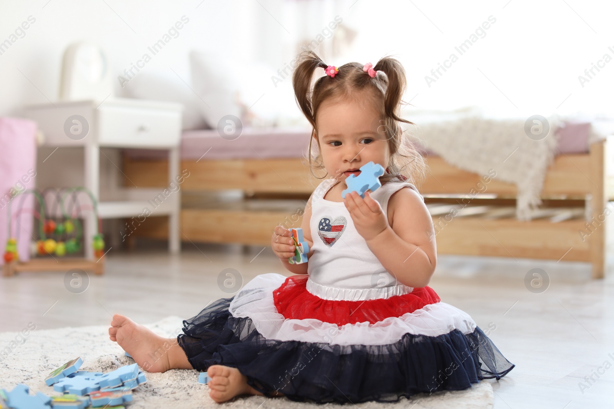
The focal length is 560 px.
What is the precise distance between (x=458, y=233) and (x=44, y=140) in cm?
158

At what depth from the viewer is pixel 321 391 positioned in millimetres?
750

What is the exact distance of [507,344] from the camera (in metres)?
1.08

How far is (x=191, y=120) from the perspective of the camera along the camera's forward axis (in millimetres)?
2594

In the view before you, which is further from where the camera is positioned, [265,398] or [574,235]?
[574,235]

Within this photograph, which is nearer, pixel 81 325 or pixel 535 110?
pixel 81 325

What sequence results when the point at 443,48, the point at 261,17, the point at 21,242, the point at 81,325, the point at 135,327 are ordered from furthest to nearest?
the point at 261,17
the point at 443,48
the point at 21,242
the point at 81,325
the point at 135,327

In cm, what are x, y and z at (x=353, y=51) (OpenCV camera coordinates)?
(28, -91, 335)

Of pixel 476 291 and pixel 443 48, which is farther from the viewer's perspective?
pixel 443 48

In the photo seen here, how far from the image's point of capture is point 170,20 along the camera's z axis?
113 inches

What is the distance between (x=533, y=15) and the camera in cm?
276

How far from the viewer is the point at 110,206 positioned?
220cm

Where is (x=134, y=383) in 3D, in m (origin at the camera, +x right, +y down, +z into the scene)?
(-0.25, 0.26, 0.80)

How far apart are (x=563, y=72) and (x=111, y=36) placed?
2138 millimetres

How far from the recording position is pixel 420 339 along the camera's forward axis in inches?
30.9

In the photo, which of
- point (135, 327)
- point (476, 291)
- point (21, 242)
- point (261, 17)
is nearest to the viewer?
point (135, 327)

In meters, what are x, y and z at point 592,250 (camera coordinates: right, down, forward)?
(0.90, 0.14, 1.76)

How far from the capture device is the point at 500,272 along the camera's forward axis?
78.2 inches

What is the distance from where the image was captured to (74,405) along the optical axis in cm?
72

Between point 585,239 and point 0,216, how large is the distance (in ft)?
6.34

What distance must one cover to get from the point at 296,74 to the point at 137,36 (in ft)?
6.49

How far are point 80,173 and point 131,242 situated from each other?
1.26 feet

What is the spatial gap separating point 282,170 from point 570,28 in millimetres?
1601
